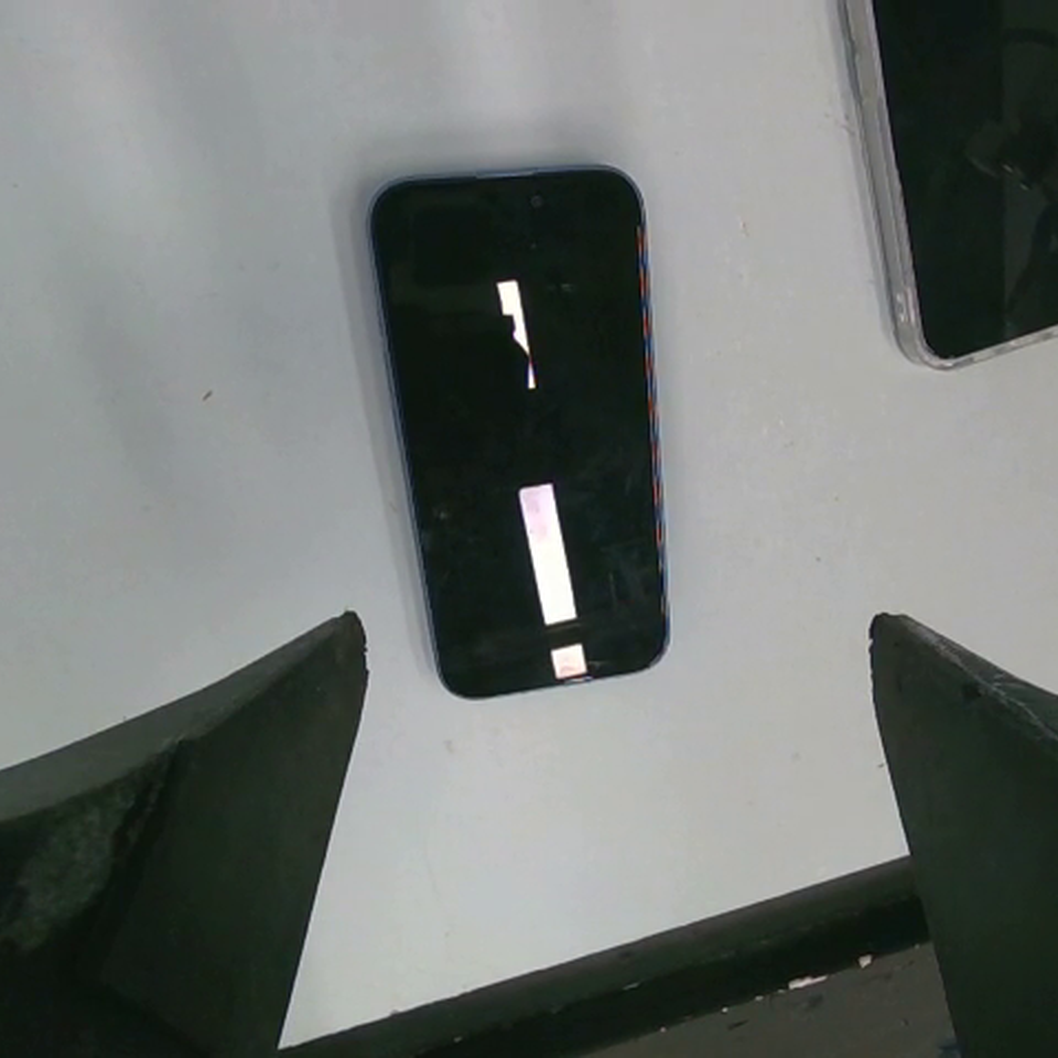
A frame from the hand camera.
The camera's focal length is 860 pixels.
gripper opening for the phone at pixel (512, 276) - 7.1 centimeters
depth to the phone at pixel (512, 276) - 22.7 centimeters
